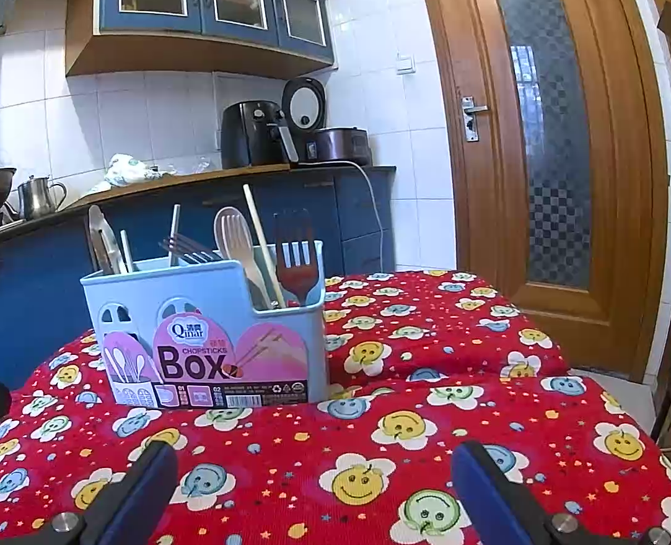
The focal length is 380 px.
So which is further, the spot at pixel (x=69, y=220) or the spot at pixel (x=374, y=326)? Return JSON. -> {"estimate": "spot at pixel (x=69, y=220)"}
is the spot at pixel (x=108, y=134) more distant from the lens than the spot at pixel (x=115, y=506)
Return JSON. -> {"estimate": true}
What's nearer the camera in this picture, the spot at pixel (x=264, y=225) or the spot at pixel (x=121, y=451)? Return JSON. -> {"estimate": "spot at pixel (x=121, y=451)"}
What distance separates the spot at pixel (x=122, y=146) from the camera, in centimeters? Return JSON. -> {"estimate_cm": 116.3}
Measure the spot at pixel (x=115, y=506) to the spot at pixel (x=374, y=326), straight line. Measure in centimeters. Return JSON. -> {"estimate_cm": 32.9}
